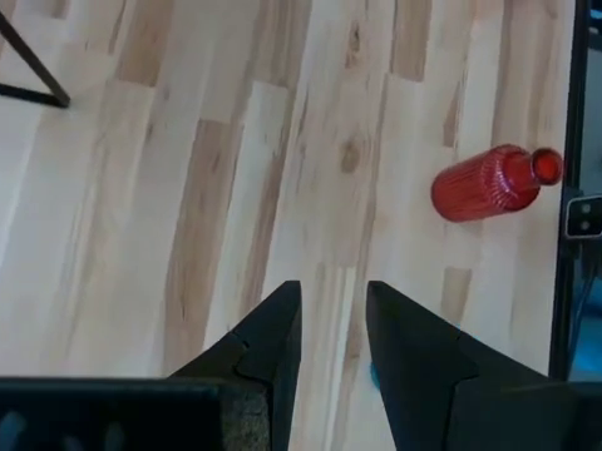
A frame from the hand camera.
1. Tell me how far into the scene the red vase sits, measured from the camera. (in mm)
337 mm
2. Edge to edge, how wide is the red vase in mm?
54 mm
